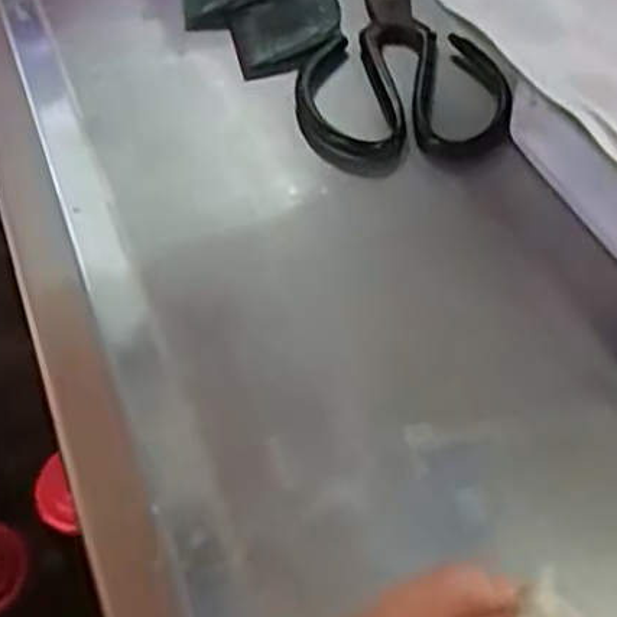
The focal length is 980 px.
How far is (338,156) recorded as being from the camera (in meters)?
0.457

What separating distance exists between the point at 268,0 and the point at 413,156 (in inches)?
4.92

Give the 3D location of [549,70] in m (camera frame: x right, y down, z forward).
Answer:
(0.104, -0.103, 0.408)

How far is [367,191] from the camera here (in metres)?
0.452

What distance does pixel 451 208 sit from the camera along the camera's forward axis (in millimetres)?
454

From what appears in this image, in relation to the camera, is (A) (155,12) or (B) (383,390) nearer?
(B) (383,390)

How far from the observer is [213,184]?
1.456 ft

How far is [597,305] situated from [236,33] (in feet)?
0.771

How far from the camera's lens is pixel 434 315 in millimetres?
448

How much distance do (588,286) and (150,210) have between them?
0.195 metres

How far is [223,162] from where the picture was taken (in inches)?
17.71

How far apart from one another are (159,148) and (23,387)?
0.776 metres

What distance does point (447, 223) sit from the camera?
451 millimetres

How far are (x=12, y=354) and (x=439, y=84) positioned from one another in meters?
0.803

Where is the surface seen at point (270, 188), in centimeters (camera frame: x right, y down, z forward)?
(-1.7, -5.5, 44.5)

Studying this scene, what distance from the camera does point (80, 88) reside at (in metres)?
0.486

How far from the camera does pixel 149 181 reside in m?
0.445

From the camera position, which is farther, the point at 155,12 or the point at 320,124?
the point at 155,12

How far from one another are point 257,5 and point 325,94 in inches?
2.64

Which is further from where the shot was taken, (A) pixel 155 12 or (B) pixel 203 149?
(A) pixel 155 12

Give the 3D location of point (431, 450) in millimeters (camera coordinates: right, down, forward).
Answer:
(46, 52, 365)
